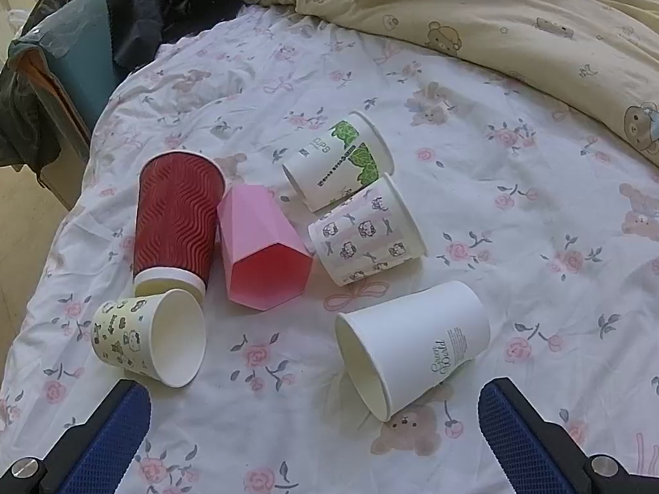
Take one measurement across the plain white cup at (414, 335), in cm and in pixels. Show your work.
True size: about 5.5 cm
Opposite edges: (401, 297), (432, 387)
Size in pixels = sqrt((432 - 401)^2 + (387 - 297)^2) = 95 px
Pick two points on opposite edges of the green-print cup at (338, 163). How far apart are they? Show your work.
True size: about 8.4 cm
Opposite edges: (297, 191), (381, 136)
Size in pixels = sqrt((381 - 297)^2 + (191 - 136)^2) = 100 px
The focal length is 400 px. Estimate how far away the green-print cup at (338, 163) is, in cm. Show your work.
Depth = focal length * true size / size in pixels = 400 * 8.4 / 100 = 33.6 cm
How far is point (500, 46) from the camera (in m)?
0.386
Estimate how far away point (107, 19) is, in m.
0.579
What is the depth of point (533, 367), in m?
0.235
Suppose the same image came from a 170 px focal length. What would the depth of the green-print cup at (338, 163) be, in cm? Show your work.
Depth = focal length * true size / size in pixels = 170 * 8.4 / 100 = 14.3 cm
